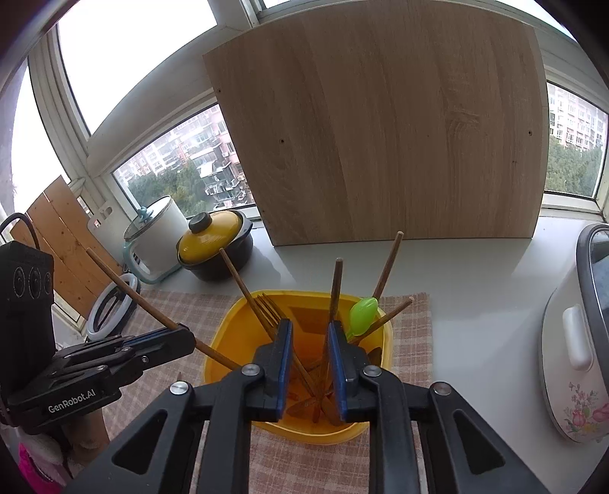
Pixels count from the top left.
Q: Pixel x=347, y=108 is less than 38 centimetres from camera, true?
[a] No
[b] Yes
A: b
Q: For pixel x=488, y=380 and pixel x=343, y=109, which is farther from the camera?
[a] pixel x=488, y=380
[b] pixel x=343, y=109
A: b
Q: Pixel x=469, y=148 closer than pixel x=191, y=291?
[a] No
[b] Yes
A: b
